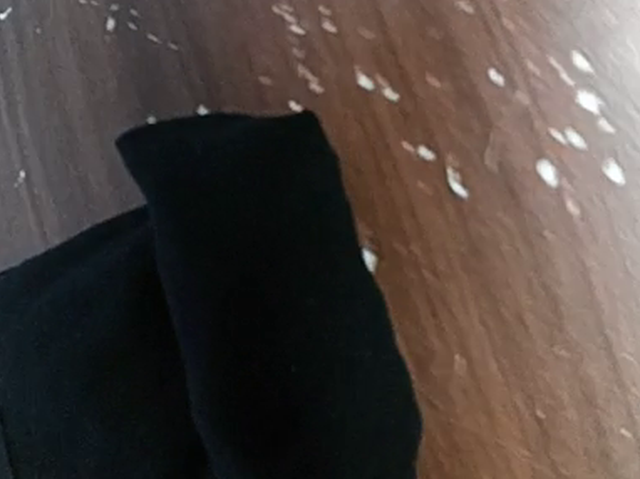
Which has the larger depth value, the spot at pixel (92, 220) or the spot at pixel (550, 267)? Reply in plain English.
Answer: Of the spot at pixel (92, 220) and the spot at pixel (550, 267), the more remote from the camera is the spot at pixel (92, 220).
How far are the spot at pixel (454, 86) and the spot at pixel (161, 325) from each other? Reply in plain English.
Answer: Between the spot at pixel (454, 86) and the spot at pixel (161, 325), the distance is 7.6 cm.
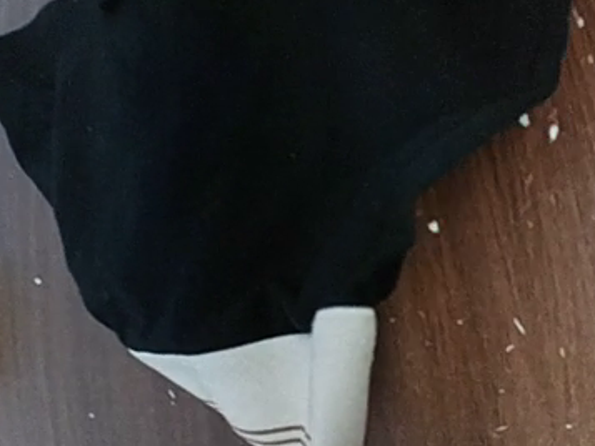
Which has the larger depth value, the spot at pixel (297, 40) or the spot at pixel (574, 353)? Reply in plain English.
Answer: Of the spot at pixel (297, 40) and the spot at pixel (574, 353), the more remote from the camera is the spot at pixel (297, 40).
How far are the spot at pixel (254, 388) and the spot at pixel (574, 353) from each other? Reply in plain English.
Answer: Between the spot at pixel (254, 388) and the spot at pixel (574, 353), the distance is 10.1 cm.
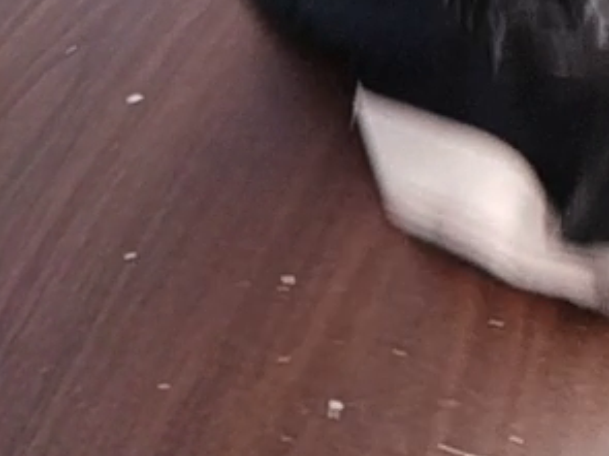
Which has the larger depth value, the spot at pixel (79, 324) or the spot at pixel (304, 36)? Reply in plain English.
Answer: Of the spot at pixel (79, 324) and the spot at pixel (304, 36), the more remote from the camera is the spot at pixel (304, 36).
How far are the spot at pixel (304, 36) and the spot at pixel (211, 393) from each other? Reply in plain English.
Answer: Between the spot at pixel (304, 36) and the spot at pixel (211, 393), the distance is 16.4 cm.
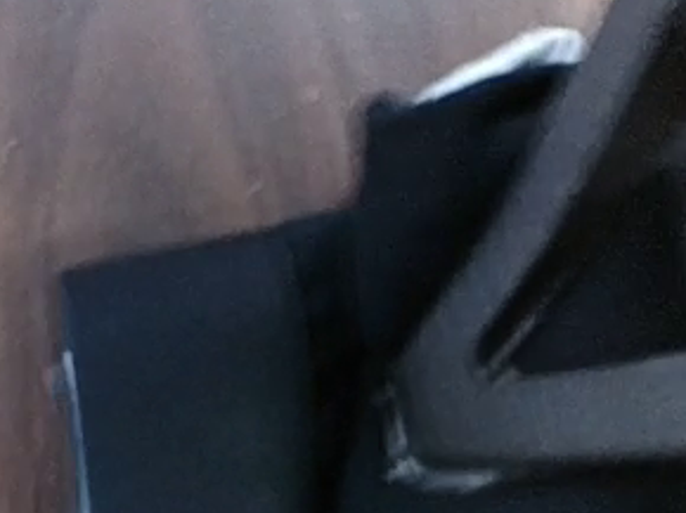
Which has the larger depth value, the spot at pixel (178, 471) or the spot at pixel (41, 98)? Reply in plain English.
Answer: Of the spot at pixel (178, 471) and the spot at pixel (41, 98), the more remote from the camera is the spot at pixel (41, 98).
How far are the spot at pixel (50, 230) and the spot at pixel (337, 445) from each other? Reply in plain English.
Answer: Between the spot at pixel (50, 230) and the spot at pixel (337, 445), the distance is 5.5 cm.
